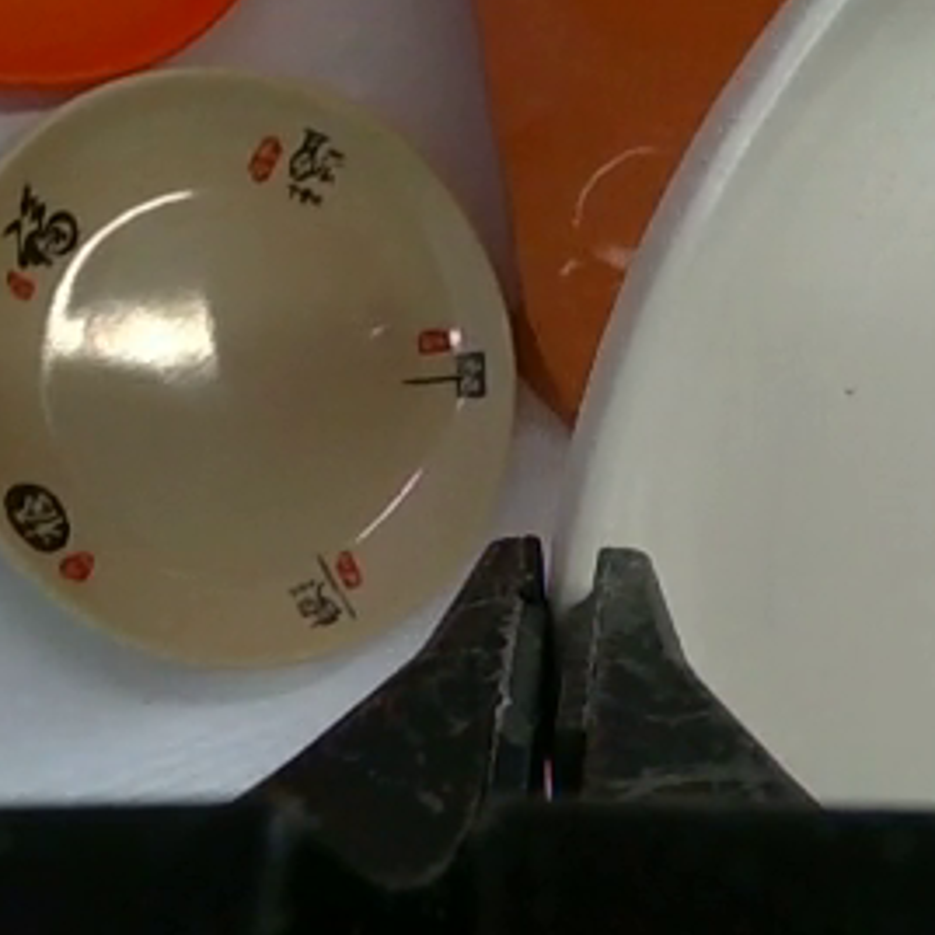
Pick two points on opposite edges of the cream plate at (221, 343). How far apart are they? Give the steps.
Real span ≈ 14.9 cm
Opposite edges: (223, 75), (223, 664)
Span in the image = 664 - 75 = 589 px
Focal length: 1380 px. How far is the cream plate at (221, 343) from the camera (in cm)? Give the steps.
Distance = focal length × real span / span in the image = 1380 × 14.9 / 589 = 34.9 cm
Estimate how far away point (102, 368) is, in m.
0.334
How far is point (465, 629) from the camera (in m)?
0.115
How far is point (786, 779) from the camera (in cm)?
8.6
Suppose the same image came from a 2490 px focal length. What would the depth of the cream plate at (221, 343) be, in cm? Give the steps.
Distance = focal length × real span / span in the image = 2490 × 14.9 / 589 = 63.0 cm
